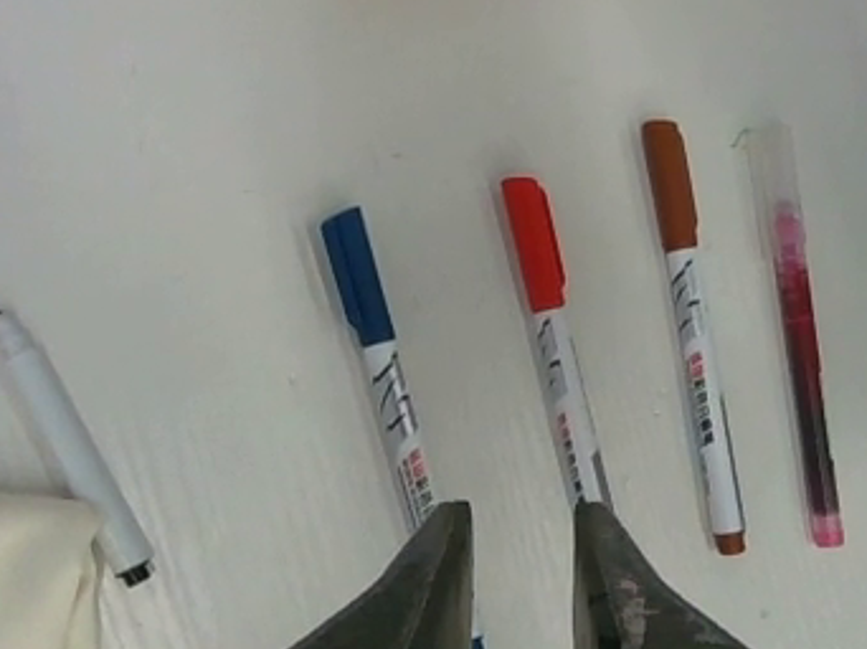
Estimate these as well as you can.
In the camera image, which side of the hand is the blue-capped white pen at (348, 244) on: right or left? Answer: left
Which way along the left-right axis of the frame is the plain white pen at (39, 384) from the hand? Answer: left
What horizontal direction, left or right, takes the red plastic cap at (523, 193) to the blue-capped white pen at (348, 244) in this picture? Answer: left
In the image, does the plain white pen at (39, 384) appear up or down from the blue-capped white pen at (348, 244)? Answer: down
